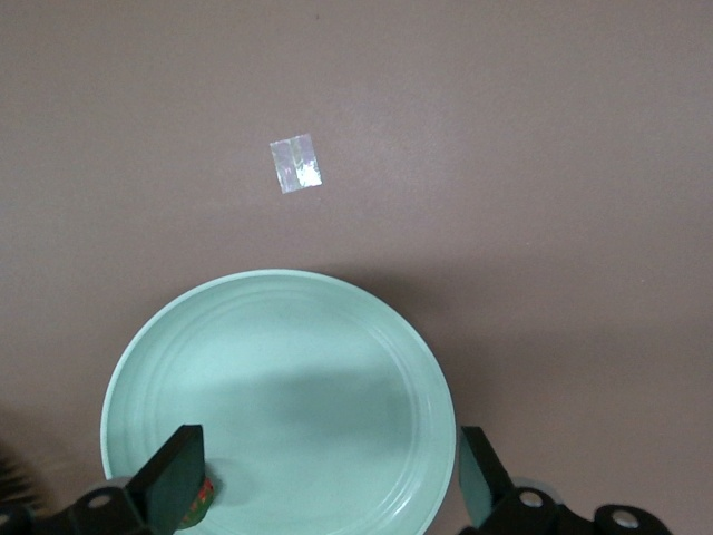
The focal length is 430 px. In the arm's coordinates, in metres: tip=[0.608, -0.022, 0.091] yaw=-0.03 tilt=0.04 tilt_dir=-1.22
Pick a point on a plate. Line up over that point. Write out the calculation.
Plate: at (279, 379)
Where the gripper would land: (340, 356)
Offset right in the image: about -0.037 m
Offset up in the image: about -0.013 m
Image right, in the arm's axes = (cos(yaw), sin(yaw)) = (cos(-0.03), sin(-0.03)) = (1.000, -0.030)
Image up, in the arm's axes = (-sin(yaw), cos(yaw)) = (0.030, 1.000)
Move = offset right * image right + offset up * image up = -0.037 * (1.000, -0.030) + (-0.013) * (0.030, 1.000) = (-0.037, -0.012) m
Target = tip + move = (0.608, -0.022) + (-0.037, -0.012) = (0.571, -0.034) m
Distance to move = sqrt((-0.037)^2 + (-0.012)^2) = 0.039 m
Lined up before the move (within 0.02 m)? 0.039 >= 0.02, so no
